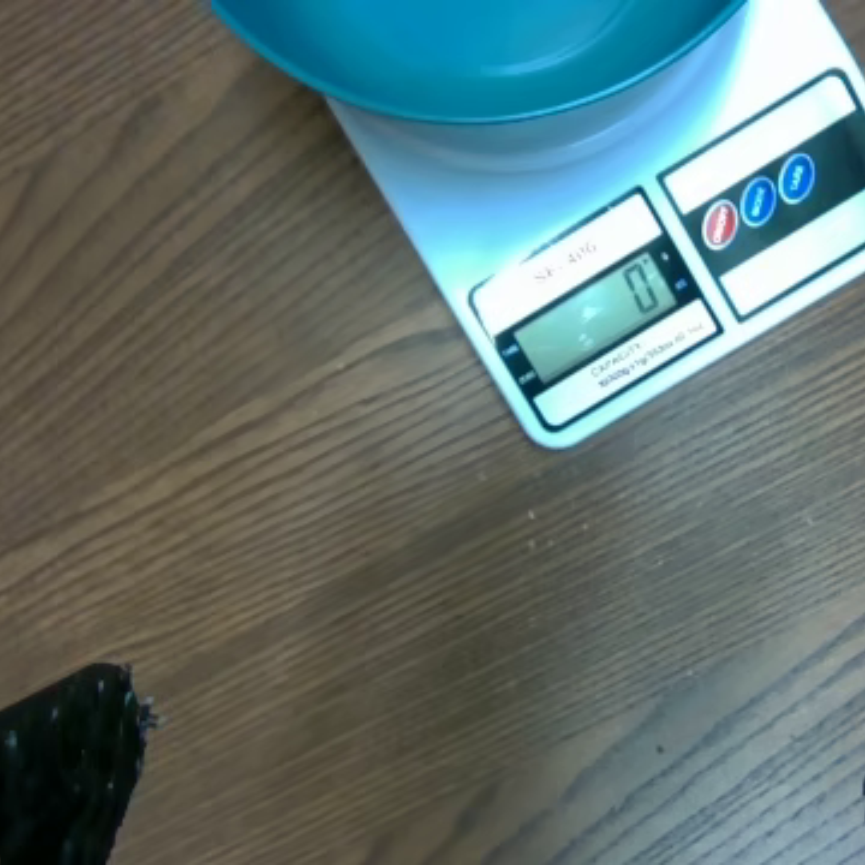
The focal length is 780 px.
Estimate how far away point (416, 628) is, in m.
0.28
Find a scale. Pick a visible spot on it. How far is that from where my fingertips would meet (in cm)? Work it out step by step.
Where the fingertips would meet: at (514, 711), depth ~ 9.5 cm
Scale: at (633, 227), depth ~ 25.5 cm
Forward = object depth - fingertip depth = 25.5 - 9.5 = 16.0 cm
Right of the fingertips ~ 3.7 cm
Down from the fingertips ~ -10.2 cm
Straight-line distance = sqrt(forward**2 + right**2 + down**2) = sqrt(16.0**2 + 3.7**2 + (-10.2)**2) = 19.3 cm
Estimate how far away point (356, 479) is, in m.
0.28
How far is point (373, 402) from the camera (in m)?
0.28
